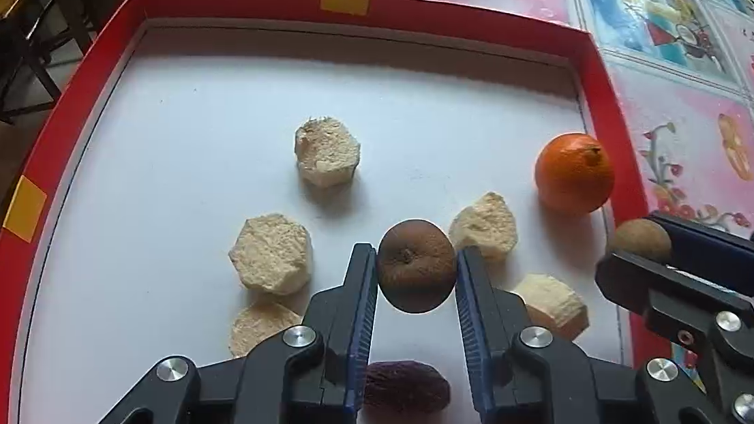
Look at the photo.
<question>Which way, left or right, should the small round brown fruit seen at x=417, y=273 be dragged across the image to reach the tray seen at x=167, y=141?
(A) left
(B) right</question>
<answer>(A)</answer>
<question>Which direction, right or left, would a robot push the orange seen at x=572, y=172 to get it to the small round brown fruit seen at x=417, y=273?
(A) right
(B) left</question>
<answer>(B)</answer>
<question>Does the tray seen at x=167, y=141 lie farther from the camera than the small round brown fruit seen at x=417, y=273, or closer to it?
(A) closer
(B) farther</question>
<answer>(B)</answer>
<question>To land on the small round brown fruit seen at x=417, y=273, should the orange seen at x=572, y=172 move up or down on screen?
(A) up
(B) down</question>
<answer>(B)</answer>
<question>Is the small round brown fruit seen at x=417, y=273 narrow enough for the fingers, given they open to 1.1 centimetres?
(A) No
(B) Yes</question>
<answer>(A)</answer>
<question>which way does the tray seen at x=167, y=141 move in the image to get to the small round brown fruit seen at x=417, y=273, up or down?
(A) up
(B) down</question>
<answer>(B)</answer>
